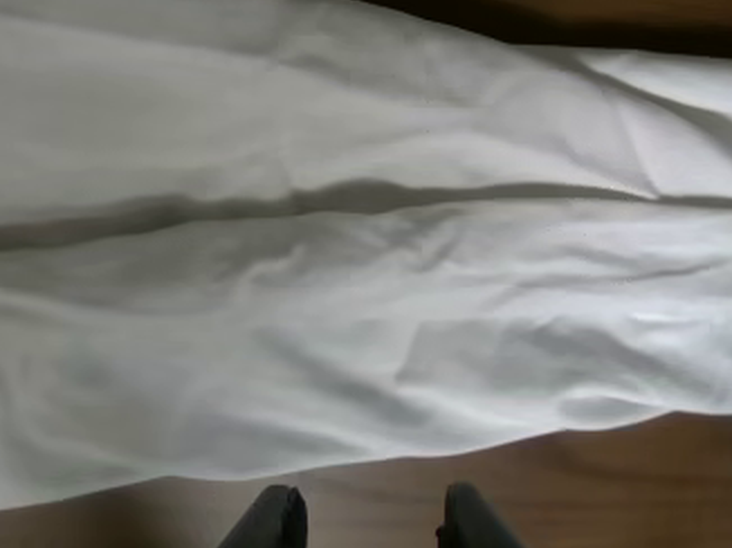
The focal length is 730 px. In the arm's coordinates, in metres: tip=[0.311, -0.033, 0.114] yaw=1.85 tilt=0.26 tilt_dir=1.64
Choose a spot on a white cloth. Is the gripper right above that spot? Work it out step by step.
White cloth: pixel (398, 236)
Going straight down, the gripper lands at: (246, 188)
Error right in the picture ~ 0.039 m
Error up in the picture ~ -0.013 m
Picture right, in the arm's axes = (cos(yaw), sin(yaw)) = (cos(1.85), sin(1.85)) = (-0.276, 0.961)
Picture up, in the arm's axes = (-sin(yaw), cos(yaw)) = (-0.961, -0.276)
Move = error right * picture right + error up * picture up = 0.039 * (-0.276, 0.961) + (-0.013) * (-0.961, -0.276) = (0.002, 0.041) m
Target = tip + move = (0.311, -0.033) + (0.002, 0.041) = (0.313, 0.008) m
Length of the move = sqrt(0.002**2 + 0.041**2) = 0.041 m
Lined up (within 0.02 m)? 0.041 >= 0.02, so no
